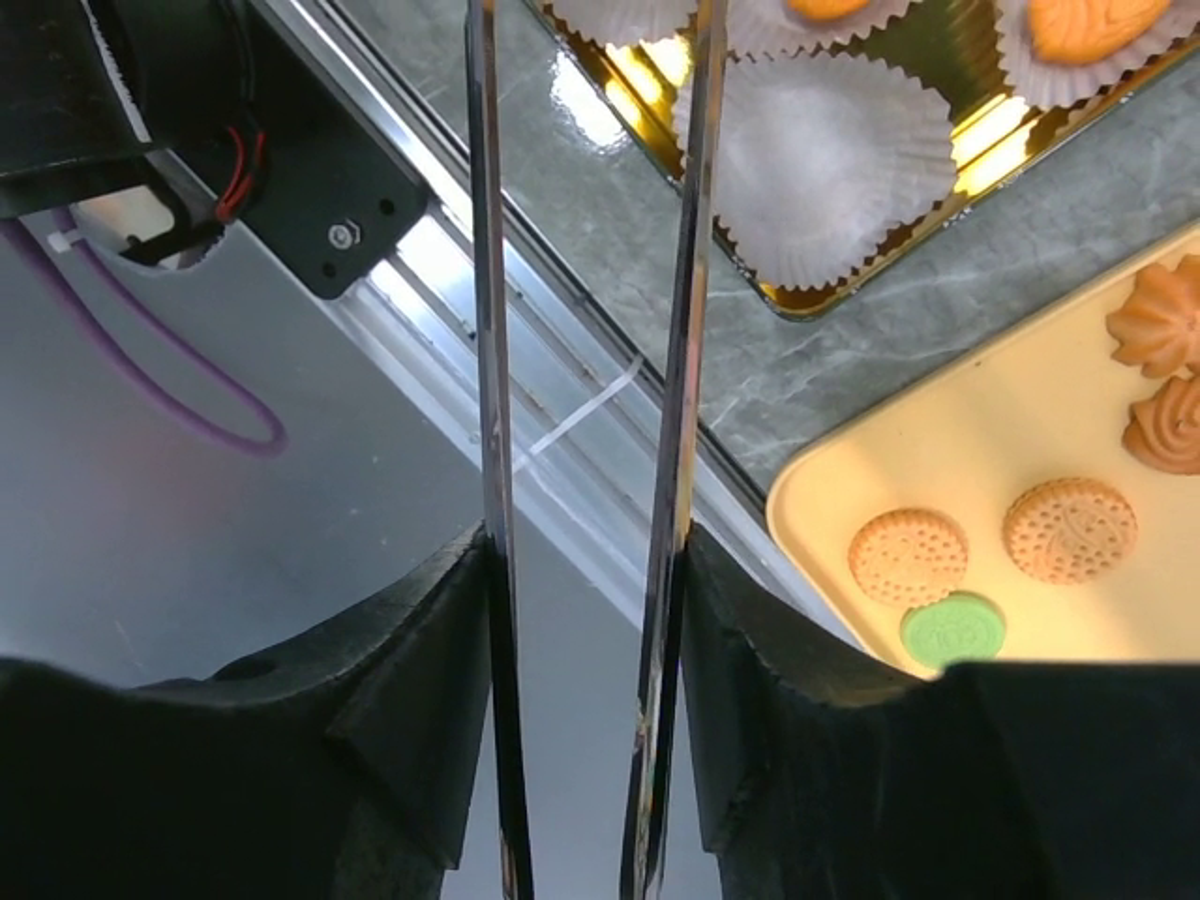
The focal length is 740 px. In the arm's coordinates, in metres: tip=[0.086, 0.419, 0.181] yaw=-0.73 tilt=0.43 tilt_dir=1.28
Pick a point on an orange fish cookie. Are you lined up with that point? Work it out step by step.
Orange fish cookie: pixel (1077, 32)
Spot straight below the gripper: (685, 300)
Offset right in the image ≈ 0.111 m
Offset up in the image ≈ 0.092 m
Image right, in the arm's axes = (cos(yaw), sin(yaw)) = (cos(-0.73), sin(-0.73)) = (0.745, -0.667)
Image up, in the arm's axes = (-sin(yaw), cos(yaw)) = (0.667, 0.745)
Move = offset right × image right + offset up × image up = 0.111 × (0.745, -0.667) + 0.092 × (0.667, 0.745) = (0.144, -0.005) m
New position = tip + move = (0.086, 0.419) + (0.144, -0.005) = (0.230, 0.414) m
Distance to move = √(0.144² + (-0.005)²) = 0.144 m
Lined up (within 0.02 m)? 0.144 ≥ 0.02, so no
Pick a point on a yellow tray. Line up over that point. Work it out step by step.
Yellow tray: pixel (1032, 411)
Spot straight below the gripper: (685, 300)
Offset right in the image ≈ 0.137 m
Offset up in the image ≈ -0.037 m
Image right, in the arm's axes = (cos(yaw), sin(yaw)) = (cos(-0.73), sin(-0.73)) = (0.745, -0.667)
Image up, in the arm's axes = (-sin(yaw), cos(yaw)) = (0.667, 0.745)
Move = offset right × image right + offset up × image up = 0.137 × (0.745, -0.667) + (-0.037) × (0.667, 0.745) = (0.077, -0.119) m
New position = tip + move = (0.086, 0.419) + (0.077, -0.119) = (0.163, 0.300) m
Distance to move = √(0.077² + (-0.119)²) = 0.142 m
Already lined up (within 0.02 m)? 0.142 ≥ 0.02, so no
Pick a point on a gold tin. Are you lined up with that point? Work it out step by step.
Gold tin: pixel (944, 42)
Spot straight below the gripper: (685, 300)
Offset right in the image ≈ 0.077 m
Offset up in the image ≈ 0.090 m
Image right, in the arm's axes = (cos(yaw), sin(yaw)) = (cos(-0.73), sin(-0.73)) = (0.745, -0.667)
Image up, in the arm's axes = (-sin(yaw), cos(yaw)) = (0.667, 0.745)
Move = offset right × image right + offset up × image up = 0.077 × (0.745, -0.667) + 0.090 × (0.667, 0.745) = (0.117, 0.016) m
New position = tip + move = (0.086, 0.419) + (0.117, 0.016) = (0.203, 0.435) m
Distance to move = √(0.117² + 0.016²) = 0.118 m
Lined up (within 0.02 m)? 0.118 ≥ 0.02, so no
